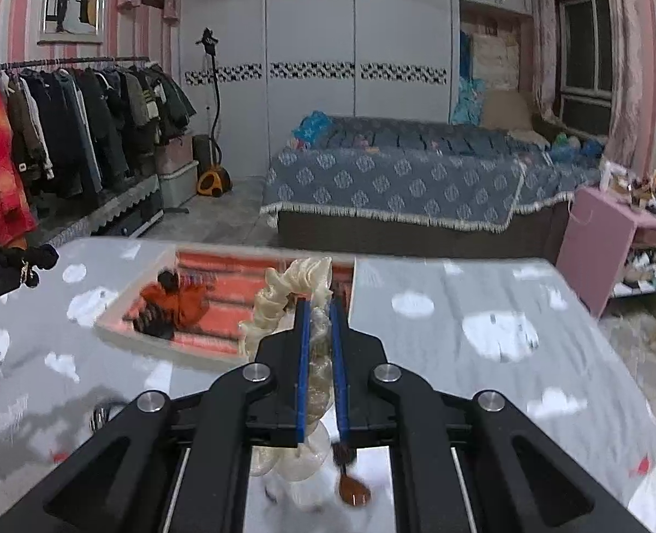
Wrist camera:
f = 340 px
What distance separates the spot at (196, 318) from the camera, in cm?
44.0 cm
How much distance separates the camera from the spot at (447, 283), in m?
0.518 m
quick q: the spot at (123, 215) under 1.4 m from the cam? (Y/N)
N
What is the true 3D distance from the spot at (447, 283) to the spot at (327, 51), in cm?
321.0 cm
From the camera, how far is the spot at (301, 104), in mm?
3172 mm
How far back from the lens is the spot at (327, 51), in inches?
113.3 in
